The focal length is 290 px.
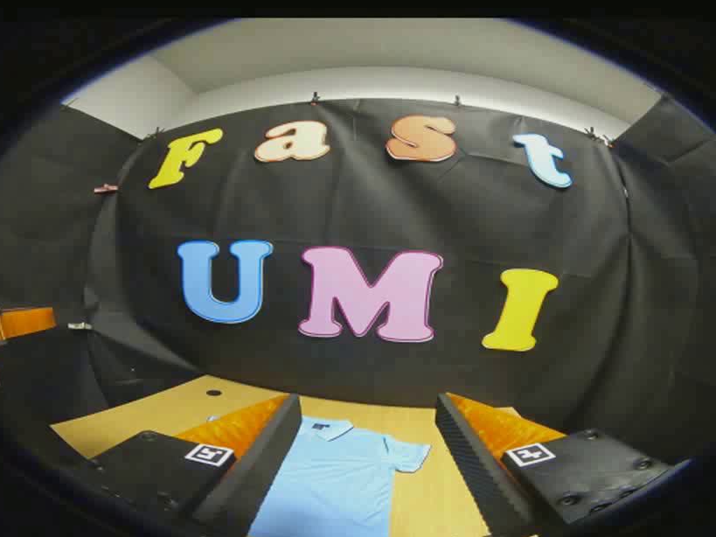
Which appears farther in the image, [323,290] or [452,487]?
[323,290]

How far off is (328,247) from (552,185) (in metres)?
0.754

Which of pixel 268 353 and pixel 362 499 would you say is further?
pixel 268 353

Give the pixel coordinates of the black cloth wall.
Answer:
(647, 298)

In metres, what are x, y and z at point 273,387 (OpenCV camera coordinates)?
(-0.295, 0.457, 0.839)

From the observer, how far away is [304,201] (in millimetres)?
804

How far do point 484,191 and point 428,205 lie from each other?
0.594 ft

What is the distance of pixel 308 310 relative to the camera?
810mm

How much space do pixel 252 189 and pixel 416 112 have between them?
0.606m

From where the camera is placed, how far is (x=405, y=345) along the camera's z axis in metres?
0.780

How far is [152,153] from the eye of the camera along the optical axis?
85.4 centimetres

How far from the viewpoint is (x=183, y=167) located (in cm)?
84.3

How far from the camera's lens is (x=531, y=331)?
2.362 ft

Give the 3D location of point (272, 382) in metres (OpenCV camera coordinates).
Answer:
(-0.295, 0.432, 0.837)

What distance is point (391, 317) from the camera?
0.778 m

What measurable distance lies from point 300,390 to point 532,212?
98.8 centimetres

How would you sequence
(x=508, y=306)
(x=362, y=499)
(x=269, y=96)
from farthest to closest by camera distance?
(x=269, y=96) → (x=508, y=306) → (x=362, y=499)

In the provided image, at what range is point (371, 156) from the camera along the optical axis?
2.577 feet
